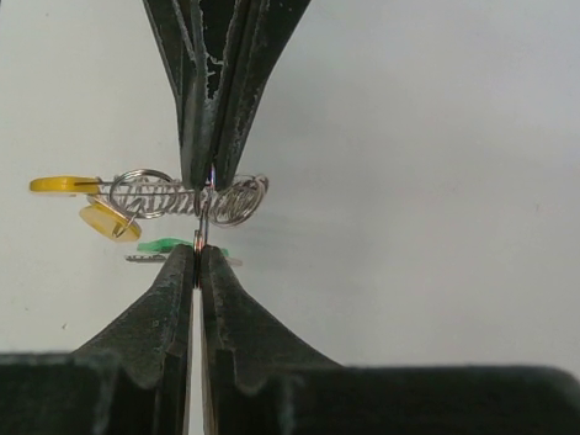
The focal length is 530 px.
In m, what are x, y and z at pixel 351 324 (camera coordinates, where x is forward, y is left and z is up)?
(0.452, -0.048, -0.088)

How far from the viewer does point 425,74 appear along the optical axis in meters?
0.514

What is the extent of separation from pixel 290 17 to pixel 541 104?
53.2 cm

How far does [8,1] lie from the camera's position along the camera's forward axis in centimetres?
32.4

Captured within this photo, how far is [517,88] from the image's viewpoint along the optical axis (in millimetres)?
578

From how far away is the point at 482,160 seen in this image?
0.543m

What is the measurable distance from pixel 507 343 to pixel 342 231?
0.213 metres

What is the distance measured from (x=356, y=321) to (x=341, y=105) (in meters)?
0.181

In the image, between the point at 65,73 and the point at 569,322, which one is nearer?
the point at 65,73

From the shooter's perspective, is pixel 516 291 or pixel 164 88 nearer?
pixel 164 88

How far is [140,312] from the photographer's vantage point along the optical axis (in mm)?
93

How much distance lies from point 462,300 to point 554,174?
0.184 meters

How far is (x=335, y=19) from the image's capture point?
0.464 metres

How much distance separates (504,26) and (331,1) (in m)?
0.212

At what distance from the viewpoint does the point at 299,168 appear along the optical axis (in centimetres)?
43.6

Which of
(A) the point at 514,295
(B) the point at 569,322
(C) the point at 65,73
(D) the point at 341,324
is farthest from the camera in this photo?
(B) the point at 569,322

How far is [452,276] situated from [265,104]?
0.237m

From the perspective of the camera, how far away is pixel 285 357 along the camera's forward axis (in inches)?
3.04

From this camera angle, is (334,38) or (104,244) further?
(334,38)

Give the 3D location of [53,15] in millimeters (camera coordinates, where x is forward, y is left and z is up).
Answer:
(339, 163, 140)

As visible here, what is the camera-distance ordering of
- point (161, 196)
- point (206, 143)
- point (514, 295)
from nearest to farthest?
1. point (206, 143)
2. point (161, 196)
3. point (514, 295)

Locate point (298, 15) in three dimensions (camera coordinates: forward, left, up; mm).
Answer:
(134, -2, 51)

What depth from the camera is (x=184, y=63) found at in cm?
15.6
